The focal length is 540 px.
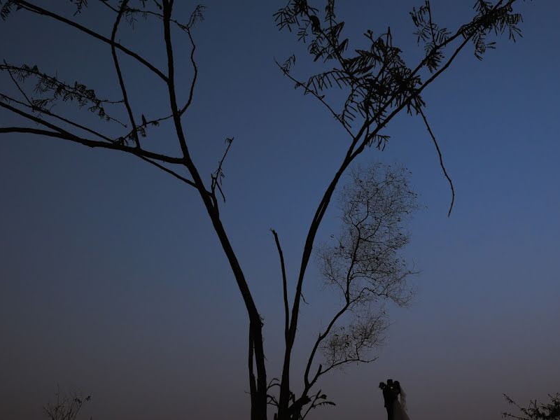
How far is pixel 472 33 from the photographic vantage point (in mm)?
2028

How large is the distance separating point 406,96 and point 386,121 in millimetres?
159

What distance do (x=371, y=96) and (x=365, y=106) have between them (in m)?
0.05

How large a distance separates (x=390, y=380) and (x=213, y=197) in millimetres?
6735

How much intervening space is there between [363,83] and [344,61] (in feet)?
0.36

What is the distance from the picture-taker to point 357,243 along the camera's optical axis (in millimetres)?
4742

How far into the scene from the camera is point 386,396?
24.8 ft

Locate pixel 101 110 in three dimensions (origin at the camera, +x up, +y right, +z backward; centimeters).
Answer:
(43, -77, -233)

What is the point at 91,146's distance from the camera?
150cm

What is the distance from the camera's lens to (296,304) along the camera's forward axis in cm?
167

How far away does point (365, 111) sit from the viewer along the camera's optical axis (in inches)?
75.4

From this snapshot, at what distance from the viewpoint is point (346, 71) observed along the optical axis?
6.55 ft

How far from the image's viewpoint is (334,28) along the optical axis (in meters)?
2.06

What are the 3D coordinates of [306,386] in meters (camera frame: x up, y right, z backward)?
(-0.77, 0.12, -2.39)

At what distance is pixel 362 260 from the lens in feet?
15.8

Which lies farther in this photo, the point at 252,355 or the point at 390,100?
the point at 390,100

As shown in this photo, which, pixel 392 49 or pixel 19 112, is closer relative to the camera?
pixel 19 112

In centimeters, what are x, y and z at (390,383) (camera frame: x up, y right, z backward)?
(-242, 154, -763)

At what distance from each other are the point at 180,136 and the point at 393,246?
128 inches

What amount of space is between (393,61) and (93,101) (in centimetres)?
125
